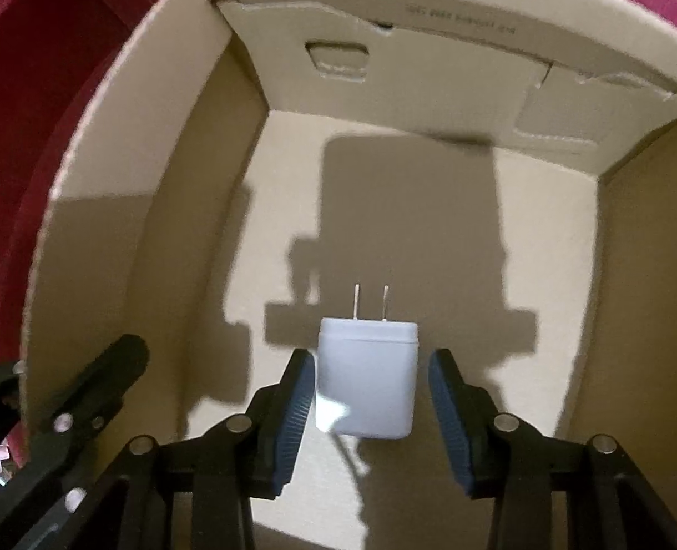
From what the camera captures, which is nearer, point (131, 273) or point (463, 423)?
point (463, 423)

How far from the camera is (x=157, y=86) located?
0.10m

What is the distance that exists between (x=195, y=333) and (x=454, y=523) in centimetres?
17.7

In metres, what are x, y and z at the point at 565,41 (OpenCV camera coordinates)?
(0.075, -0.081, 0.077)

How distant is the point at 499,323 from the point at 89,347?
0.18 metres

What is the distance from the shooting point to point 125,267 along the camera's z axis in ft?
0.36

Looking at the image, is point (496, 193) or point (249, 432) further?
point (496, 193)

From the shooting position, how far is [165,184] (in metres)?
0.12

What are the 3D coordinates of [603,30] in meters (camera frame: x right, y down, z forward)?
(0.083, -0.080, 0.063)

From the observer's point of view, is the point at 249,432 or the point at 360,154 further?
the point at 360,154

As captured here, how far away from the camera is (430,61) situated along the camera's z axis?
118 millimetres

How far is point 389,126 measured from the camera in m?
0.17

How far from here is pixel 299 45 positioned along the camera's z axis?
5.10 inches

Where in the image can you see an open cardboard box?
(673, 329)

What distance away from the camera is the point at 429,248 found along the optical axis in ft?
0.54

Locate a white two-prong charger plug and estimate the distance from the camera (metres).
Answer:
[368,379], 0.132 metres

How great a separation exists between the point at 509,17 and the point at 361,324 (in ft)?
0.43

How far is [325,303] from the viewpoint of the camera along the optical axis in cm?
17.1

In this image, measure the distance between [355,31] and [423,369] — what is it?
0.15m
